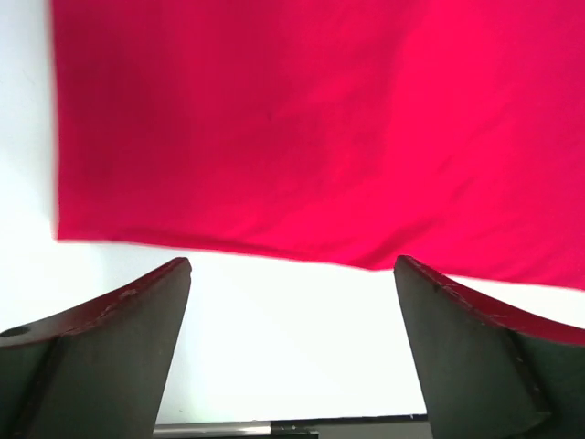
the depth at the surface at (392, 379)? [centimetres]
About 28.4 centimetres
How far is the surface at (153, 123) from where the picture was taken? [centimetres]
About 17.0 centimetres
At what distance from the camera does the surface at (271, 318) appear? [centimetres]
About 23.9 centimetres
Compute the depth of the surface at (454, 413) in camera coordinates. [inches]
About 3.8 inches
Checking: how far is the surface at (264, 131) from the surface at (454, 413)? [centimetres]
About 13.9 centimetres
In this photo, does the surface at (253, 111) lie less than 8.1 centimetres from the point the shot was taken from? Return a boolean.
False
